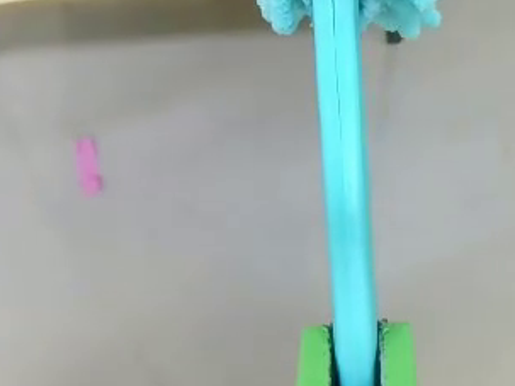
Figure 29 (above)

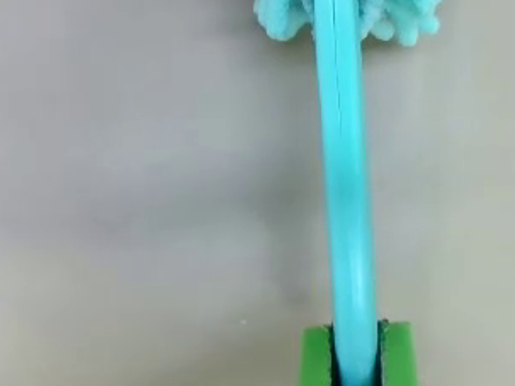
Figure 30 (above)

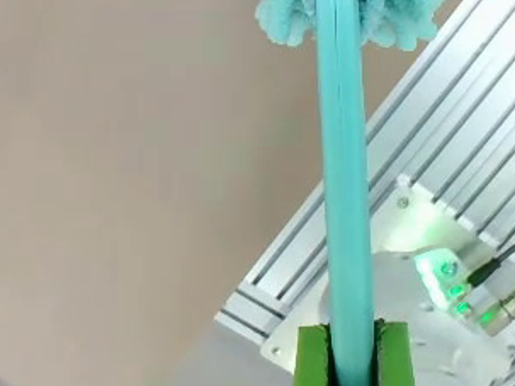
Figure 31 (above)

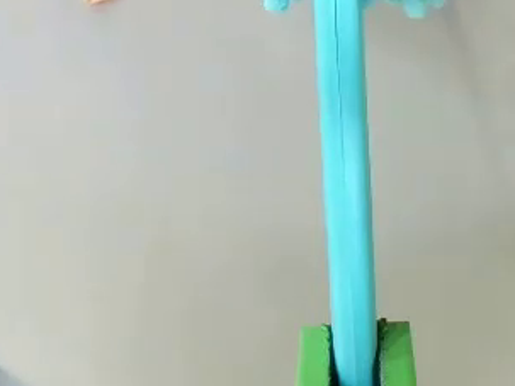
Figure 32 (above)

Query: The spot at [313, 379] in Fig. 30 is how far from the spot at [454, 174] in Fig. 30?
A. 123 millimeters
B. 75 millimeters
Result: A
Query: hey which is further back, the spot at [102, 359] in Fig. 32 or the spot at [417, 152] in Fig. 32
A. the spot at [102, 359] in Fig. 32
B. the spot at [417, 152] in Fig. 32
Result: A
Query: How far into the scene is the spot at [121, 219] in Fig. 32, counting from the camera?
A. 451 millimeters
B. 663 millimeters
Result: A
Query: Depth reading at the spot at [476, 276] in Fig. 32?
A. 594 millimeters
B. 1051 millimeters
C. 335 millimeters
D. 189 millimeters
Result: C
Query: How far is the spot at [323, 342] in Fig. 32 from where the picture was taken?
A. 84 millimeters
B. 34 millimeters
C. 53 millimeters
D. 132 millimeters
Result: D
